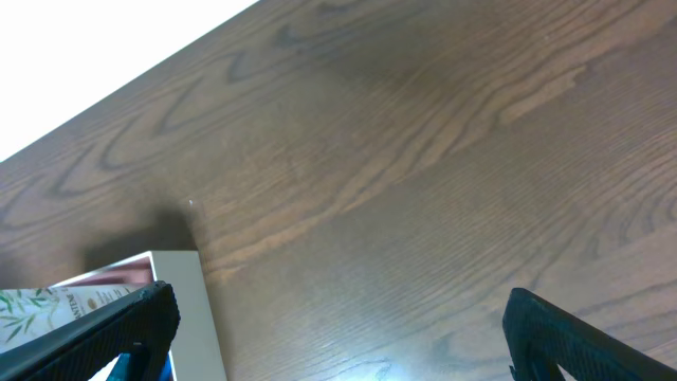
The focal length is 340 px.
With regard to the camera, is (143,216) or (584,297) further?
(143,216)

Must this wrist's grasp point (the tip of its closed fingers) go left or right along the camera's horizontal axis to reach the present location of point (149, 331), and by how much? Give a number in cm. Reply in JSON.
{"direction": "left", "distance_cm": 4.6}

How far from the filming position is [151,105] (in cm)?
52.6

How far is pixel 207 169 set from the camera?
1.596 ft

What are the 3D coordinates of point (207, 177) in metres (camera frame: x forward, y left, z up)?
(0.484, 0.180, 0.016)

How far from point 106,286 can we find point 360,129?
34.3 cm

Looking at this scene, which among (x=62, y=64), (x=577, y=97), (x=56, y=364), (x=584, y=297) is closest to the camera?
(x=56, y=364)

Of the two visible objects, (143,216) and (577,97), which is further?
(143,216)

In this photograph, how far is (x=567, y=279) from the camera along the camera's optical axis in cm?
37.4

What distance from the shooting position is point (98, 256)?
0.497m

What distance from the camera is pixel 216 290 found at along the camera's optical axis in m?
0.452

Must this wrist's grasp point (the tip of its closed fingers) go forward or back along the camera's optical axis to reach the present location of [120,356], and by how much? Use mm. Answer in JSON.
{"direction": "back", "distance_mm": 19}

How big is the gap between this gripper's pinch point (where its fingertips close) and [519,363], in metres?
0.049

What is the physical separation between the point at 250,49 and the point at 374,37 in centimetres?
18.5

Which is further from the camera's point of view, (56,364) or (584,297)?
(584,297)

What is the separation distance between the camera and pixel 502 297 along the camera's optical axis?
0.383 metres

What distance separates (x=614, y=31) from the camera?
0.409 metres

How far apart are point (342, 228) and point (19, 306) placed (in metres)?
0.315

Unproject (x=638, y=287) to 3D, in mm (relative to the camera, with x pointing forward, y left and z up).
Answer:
(360, -321, -104)

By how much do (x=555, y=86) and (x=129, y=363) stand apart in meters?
0.486

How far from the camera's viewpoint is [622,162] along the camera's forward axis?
38.3cm

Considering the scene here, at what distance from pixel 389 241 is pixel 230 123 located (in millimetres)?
279

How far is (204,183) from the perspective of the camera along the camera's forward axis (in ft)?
1.587

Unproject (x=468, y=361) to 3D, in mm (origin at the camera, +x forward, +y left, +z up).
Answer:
(380, -148, -192)

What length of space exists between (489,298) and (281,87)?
38.0 cm

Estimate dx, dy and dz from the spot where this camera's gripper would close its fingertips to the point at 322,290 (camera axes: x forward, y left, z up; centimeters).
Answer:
(33.0, 1.6, -9.1)

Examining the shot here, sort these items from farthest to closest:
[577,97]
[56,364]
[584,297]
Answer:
[577,97]
[584,297]
[56,364]
